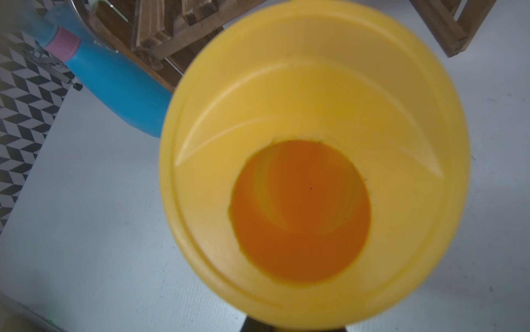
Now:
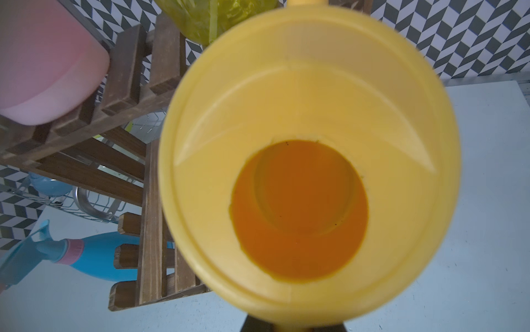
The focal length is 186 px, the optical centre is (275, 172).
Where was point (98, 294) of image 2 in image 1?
[120, 154]
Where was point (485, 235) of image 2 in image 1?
out of view
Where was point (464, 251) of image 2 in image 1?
out of view
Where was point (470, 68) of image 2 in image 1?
out of view
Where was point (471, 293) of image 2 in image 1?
out of view
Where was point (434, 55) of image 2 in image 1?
out of view
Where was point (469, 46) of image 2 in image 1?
out of view
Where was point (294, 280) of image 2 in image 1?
moved
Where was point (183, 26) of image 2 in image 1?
out of view
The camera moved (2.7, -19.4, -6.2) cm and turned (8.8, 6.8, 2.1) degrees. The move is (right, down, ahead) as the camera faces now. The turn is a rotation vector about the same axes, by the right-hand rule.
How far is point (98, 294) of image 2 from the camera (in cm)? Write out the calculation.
Same point in image 1: (120, 154)
Lens distortion: small, but non-square pixels can throw off triangulation
Depth by eye ≈ 36.6 cm
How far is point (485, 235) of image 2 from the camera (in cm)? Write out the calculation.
Same point in image 1: out of view, so can't triangulate
Depth by eye ≈ 28.4 cm
